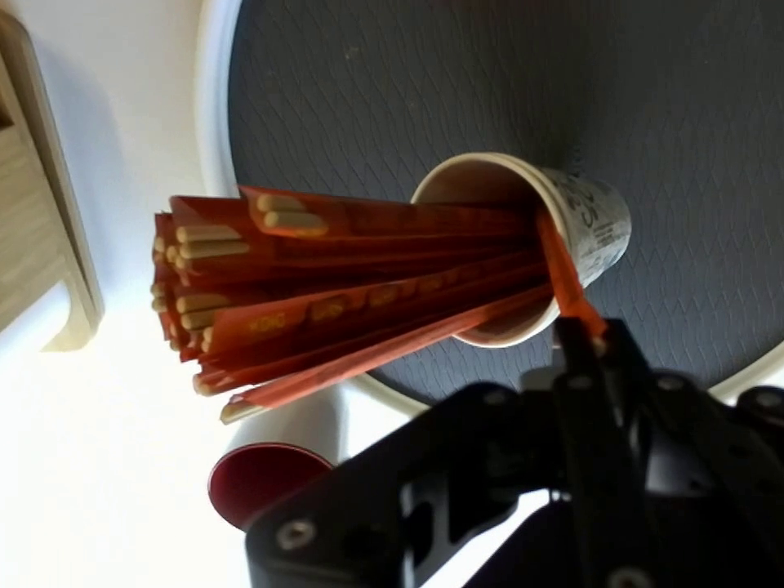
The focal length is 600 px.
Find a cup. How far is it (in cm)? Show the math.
Location: (288, 442)
Edges: (210, 498), (343, 406)
Size in pixels = √((343 - 210)² + (498 - 406)²) = 162 px
Physical size ≈ 10.1 cm
Distance from the camera = focal length · physical size / size in pixels = 600 · 10.1 / 162 = 37.4 cm
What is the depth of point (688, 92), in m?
0.353
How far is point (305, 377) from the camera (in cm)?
14.0
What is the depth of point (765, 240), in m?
0.401
